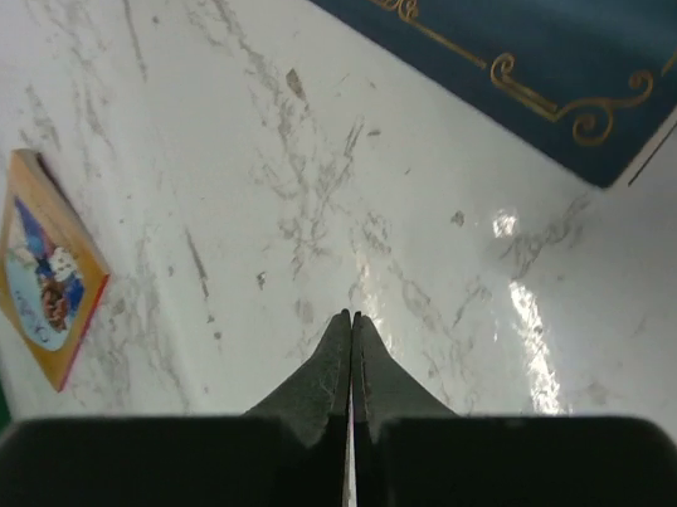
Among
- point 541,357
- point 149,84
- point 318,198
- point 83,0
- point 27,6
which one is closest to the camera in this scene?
point 541,357

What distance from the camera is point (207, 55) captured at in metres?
0.251

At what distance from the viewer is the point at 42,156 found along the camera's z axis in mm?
400

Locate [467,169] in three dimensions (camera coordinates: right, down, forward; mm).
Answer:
(47, -30, 176)

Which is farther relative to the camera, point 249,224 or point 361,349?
point 249,224

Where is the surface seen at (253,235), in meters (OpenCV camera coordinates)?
(-0.044, -0.009, 0.257)

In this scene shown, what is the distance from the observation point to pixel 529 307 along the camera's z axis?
0.563 ft

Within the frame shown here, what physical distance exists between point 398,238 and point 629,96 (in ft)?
0.376

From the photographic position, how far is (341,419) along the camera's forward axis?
7.6 cm

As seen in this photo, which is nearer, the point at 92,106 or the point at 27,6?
the point at 92,106

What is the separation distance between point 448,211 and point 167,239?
0.193 metres

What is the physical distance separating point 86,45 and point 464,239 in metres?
0.283

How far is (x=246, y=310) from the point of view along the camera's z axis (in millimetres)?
274

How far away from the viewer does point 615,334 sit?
15.5 cm

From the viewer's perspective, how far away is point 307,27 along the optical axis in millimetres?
208

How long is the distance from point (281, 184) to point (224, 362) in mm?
124

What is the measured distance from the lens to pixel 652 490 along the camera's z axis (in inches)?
1.18

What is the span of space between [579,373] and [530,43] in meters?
0.113

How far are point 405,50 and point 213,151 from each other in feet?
0.518

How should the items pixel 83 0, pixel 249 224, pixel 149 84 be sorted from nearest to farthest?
pixel 249 224 → pixel 149 84 → pixel 83 0

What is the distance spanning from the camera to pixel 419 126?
0.184 metres

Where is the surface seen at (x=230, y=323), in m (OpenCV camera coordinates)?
(-0.062, 0.041, 0.285)

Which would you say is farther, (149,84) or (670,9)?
(149,84)
